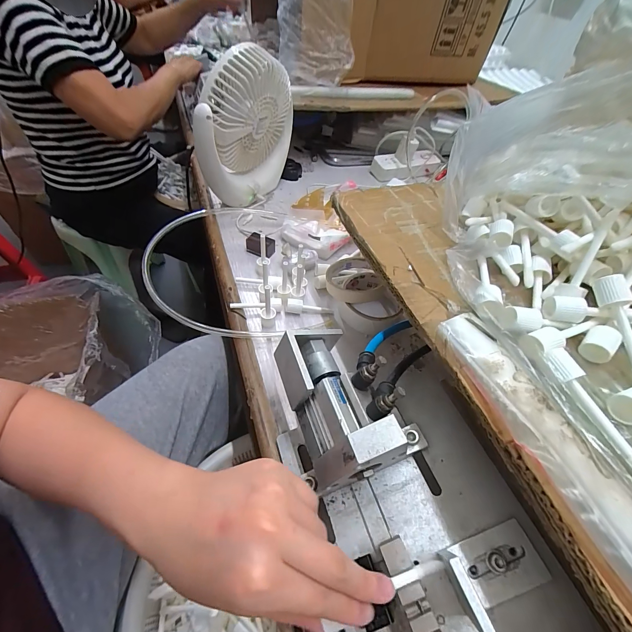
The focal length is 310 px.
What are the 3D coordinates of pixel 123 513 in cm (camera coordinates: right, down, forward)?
(-11.6, 11.9, 18.6)

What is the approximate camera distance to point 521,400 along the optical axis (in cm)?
18.0

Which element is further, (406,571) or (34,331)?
(34,331)

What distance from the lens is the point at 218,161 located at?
1.562 feet

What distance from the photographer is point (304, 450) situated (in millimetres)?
281

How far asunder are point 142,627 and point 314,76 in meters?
0.836

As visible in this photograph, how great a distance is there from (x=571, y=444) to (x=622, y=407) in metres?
0.050

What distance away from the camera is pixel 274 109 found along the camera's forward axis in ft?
1.601

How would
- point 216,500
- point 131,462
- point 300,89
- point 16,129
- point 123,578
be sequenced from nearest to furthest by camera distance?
1. point 216,500
2. point 131,462
3. point 123,578
4. point 300,89
5. point 16,129

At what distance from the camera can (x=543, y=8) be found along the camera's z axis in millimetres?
995

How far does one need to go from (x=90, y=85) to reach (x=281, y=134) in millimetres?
341

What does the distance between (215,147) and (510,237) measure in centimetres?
40.8

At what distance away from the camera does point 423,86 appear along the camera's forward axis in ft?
2.395

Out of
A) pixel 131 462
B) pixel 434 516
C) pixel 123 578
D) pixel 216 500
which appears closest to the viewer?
pixel 216 500

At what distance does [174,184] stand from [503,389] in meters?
0.983

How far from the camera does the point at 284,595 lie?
0.149 m

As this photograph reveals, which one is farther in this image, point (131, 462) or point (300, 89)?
point (300, 89)

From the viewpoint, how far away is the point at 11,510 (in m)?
0.306

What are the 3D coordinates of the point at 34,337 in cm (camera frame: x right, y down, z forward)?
(-66.7, 5.1, 73.3)

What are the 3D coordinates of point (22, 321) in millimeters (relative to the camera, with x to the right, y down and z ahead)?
(-666, 12, 702)

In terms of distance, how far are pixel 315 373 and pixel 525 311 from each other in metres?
0.168

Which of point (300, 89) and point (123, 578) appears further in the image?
point (300, 89)

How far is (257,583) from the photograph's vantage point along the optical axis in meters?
0.142
